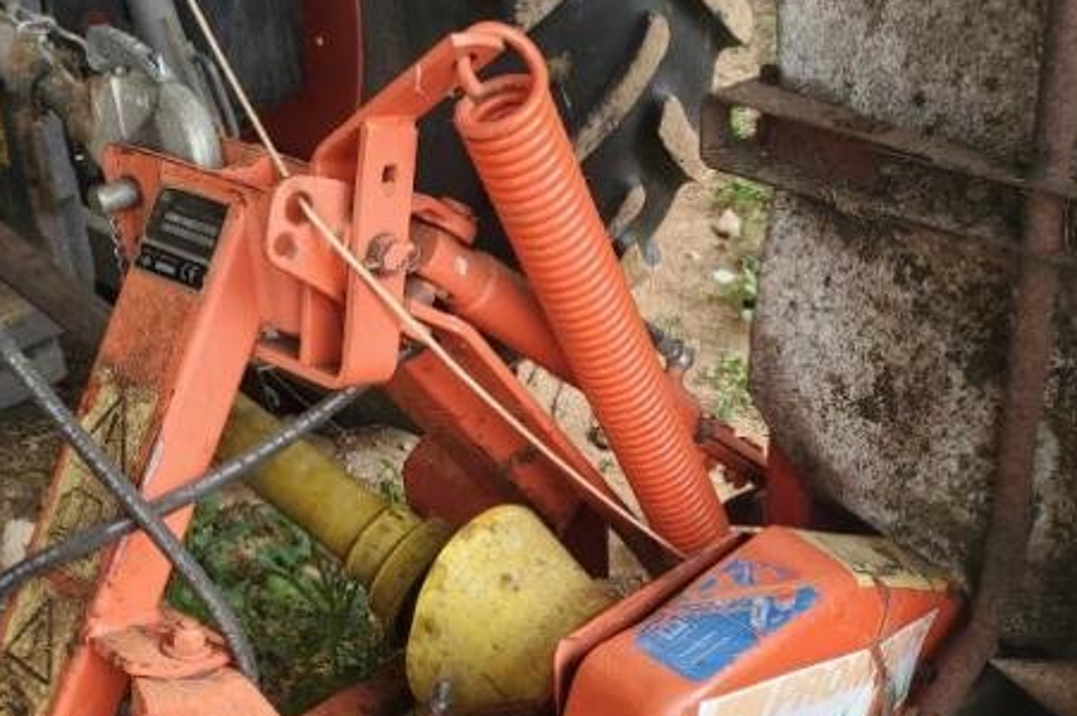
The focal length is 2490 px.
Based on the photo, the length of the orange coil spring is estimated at 0.49 m.
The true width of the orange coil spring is 0.07 m.
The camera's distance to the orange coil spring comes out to 2.16 m.
